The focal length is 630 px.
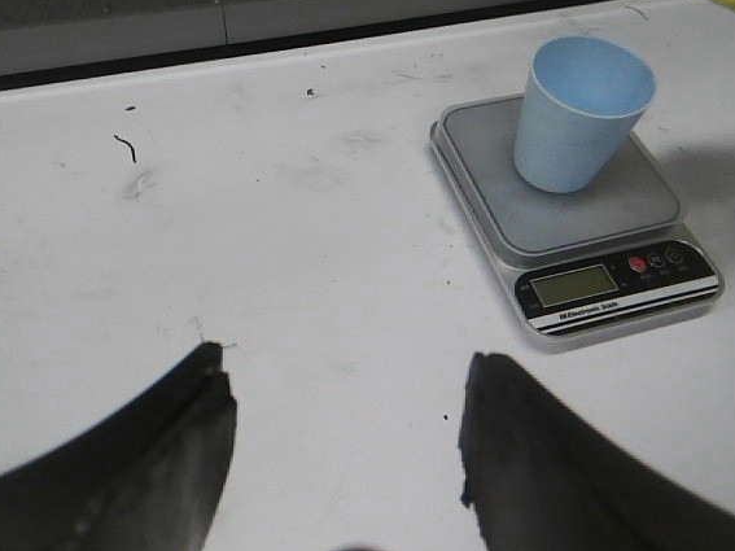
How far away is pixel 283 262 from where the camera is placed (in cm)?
43.9

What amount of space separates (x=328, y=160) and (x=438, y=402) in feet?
0.69

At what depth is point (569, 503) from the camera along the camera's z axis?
0.08m

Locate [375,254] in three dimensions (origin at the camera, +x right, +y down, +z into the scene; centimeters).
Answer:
(0.5, -1.5, 44.8)

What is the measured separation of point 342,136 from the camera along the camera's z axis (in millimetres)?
511

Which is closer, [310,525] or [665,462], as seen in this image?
[310,525]

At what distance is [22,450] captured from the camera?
14.10 inches

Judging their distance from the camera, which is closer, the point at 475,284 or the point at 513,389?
the point at 513,389

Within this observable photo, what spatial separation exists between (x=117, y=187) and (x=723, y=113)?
20.11 inches

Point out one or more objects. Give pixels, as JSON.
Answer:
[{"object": "cup", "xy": [581, 112]}]

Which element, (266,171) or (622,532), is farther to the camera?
(266,171)

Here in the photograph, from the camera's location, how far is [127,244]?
439 mm

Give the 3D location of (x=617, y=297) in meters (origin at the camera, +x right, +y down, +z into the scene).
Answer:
(0.162, 0.014, 0.415)

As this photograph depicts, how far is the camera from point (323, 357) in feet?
1.32

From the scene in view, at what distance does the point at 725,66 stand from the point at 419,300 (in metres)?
0.40

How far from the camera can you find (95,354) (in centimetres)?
39.2

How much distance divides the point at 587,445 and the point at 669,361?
36.9 cm

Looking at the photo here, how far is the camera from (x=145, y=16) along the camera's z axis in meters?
0.50
